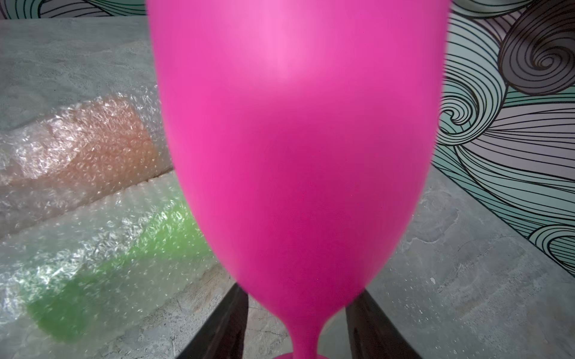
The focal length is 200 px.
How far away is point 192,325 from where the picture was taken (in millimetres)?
198

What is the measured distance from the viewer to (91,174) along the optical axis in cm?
19.4

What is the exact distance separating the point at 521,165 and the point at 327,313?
55.0 cm

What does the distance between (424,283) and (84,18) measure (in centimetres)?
76.5

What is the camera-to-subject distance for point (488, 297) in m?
0.321

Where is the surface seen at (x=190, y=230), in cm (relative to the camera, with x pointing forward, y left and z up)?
(17.6, 8.9, -4.3)

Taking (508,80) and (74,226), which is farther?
(508,80)

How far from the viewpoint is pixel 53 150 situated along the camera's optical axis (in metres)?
0.177

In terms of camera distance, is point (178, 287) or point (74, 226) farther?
point (178, 287)

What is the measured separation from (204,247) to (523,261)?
1.913 ft

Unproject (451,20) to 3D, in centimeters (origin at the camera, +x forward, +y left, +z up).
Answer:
(38.1, -30.2, 27.9)

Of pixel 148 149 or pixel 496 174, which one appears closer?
pixel 148 149

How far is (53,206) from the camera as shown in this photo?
0.180 metres

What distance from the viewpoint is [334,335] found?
228 mm

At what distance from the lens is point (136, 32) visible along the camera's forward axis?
42.9 centimetres

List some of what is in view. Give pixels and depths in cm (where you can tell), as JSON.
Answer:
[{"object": "orange goblet", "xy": [102, 140], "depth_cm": 19.7}, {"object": "cup", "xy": [296, 156]}, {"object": "lime green goblet", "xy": [124, 264], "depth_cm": 14.8}]

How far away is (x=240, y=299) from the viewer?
3.45 inches

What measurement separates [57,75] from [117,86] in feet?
0.249
